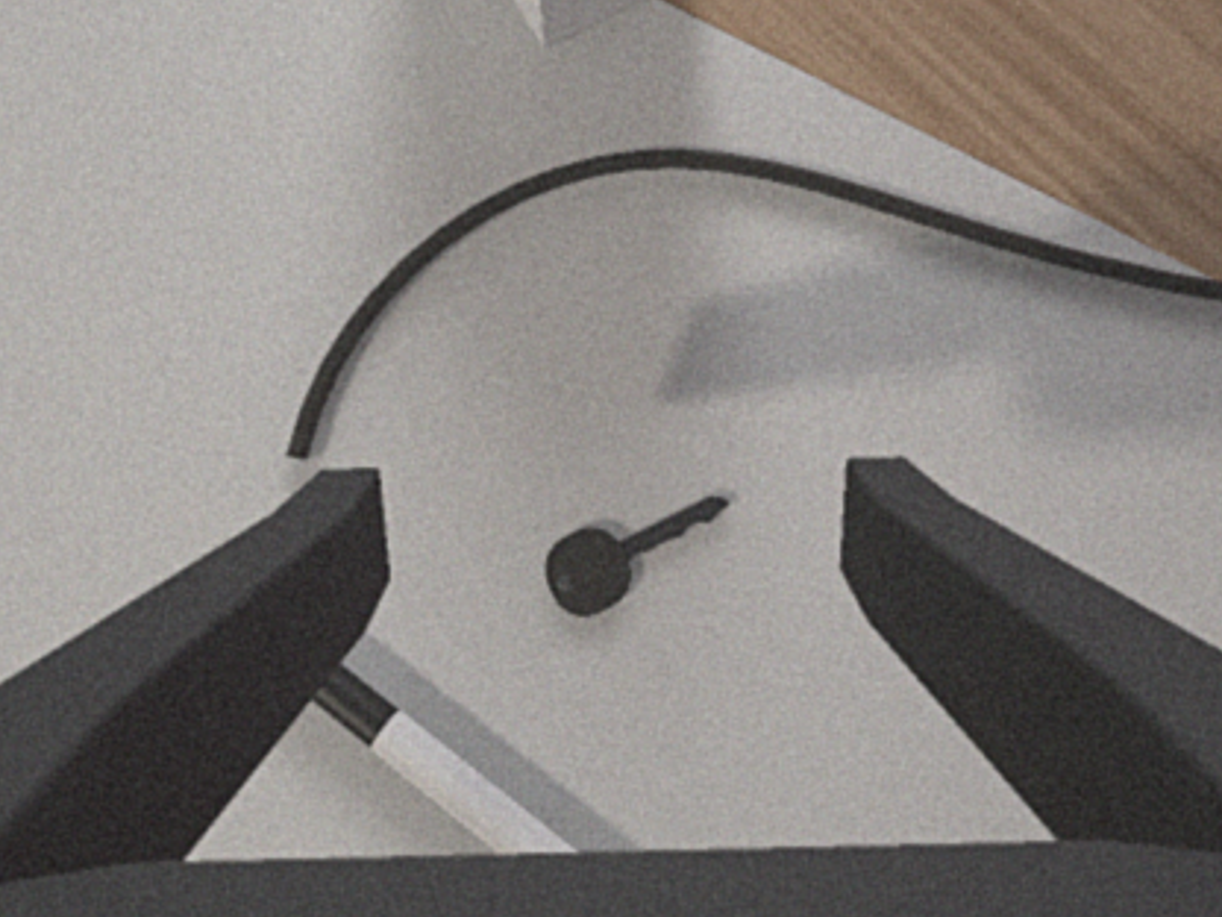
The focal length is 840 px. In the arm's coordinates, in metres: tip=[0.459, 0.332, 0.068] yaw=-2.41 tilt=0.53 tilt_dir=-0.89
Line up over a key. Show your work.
Key: pixel (612, 556)
Going straight down, the gripper lands at: (607, 538)
Error right in the picture ≈ 0.001 m
Error up in the picture ≈ -0.005 m
Picture right, in the arm's axes = (cos(yaw), sin(yaw)) = (cos(-2.41), sin(-2.41)) = (-0.744, -0.668)
Picture up, in the arm's axes = (-sin(yaw), cos(yaw)) = (0.668, -0.744)
Move = error right × picture right + error up × picture up = 0.001 × (-0.744, -0.668) + (-0.005) × (0.668, -0.744) = (-0.004, 0.003) m
Target = tip + move = (0.459, 0.332) + (-0.004, 0.003) = (0.455, 0.335) m
Distance to move = √((-0.004)² + 0.003²) = 0.005 m
Lined up before moving (within 0.02 m)? 0.005 < 0.02, so yes
